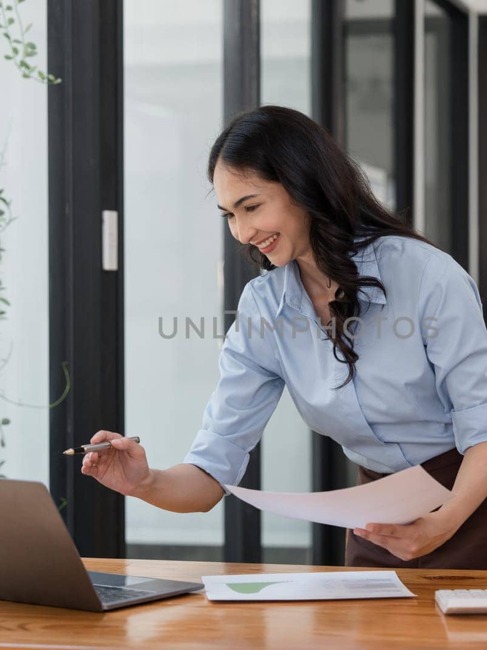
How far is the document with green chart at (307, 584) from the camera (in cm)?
150.9
